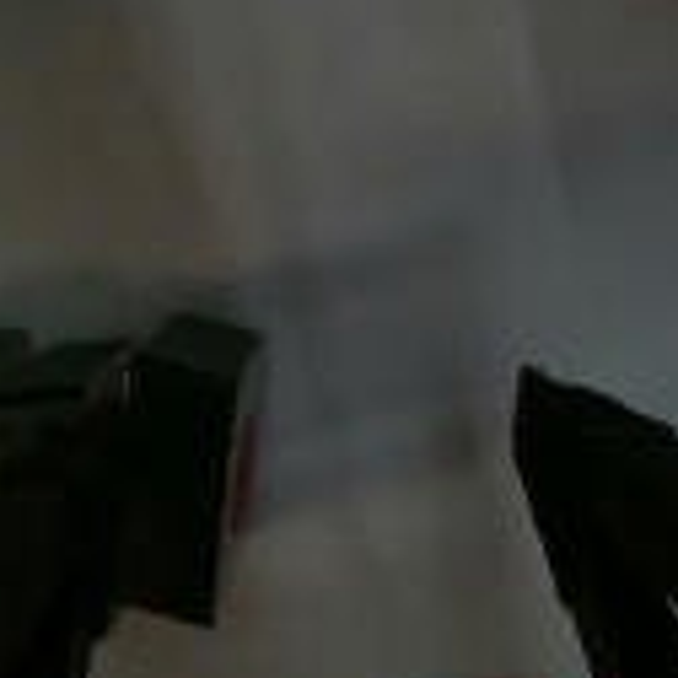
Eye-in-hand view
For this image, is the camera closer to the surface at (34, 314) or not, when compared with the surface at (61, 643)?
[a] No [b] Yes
a
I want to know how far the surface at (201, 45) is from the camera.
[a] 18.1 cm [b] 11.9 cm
a
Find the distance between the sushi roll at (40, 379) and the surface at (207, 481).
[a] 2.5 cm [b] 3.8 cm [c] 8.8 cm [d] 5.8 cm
b
